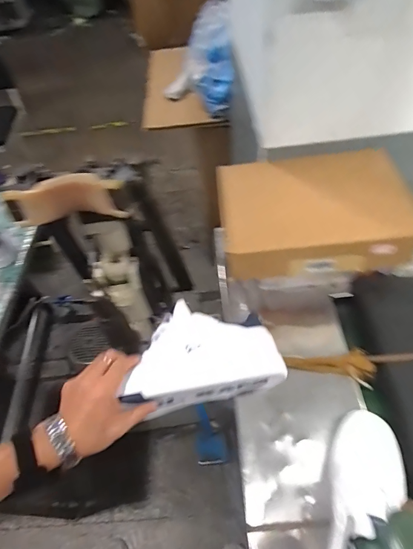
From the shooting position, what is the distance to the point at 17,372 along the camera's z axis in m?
1.536

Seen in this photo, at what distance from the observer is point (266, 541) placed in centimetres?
59.5

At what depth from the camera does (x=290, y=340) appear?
0.863 m

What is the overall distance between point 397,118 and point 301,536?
2.681 ft

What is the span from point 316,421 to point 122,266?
0.513 m

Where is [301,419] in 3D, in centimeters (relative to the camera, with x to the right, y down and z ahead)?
(18.2, 27.8, 68.3)

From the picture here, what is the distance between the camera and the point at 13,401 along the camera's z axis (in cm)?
148.6

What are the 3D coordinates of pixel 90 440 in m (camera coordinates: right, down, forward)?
(-0.149, 0.213, 0.460)

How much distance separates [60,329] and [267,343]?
4.217 ft

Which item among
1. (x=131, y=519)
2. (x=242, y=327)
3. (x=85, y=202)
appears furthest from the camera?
(x=131, y=519)

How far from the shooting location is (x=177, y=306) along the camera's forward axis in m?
0.581

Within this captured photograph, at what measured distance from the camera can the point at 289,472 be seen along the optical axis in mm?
619

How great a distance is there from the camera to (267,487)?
0.606 meters

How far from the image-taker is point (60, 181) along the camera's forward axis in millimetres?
587

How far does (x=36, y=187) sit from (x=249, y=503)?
63.2 centimetres

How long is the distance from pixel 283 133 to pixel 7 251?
0.722 m

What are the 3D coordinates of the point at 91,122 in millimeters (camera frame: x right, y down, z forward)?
(-851, -1124, 2622)

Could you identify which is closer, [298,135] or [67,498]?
[298,135]

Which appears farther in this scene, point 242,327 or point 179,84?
point 179,84

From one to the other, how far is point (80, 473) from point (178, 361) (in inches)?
40.96

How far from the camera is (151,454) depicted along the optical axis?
1.296 metres

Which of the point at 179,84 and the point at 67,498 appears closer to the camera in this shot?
the point at 67,498

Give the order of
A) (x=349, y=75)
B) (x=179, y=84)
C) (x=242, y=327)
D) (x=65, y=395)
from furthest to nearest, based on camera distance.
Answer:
(x=179, y=84) → (x=349, y=75) → (x=242, y=327) → (x=65, y=395)
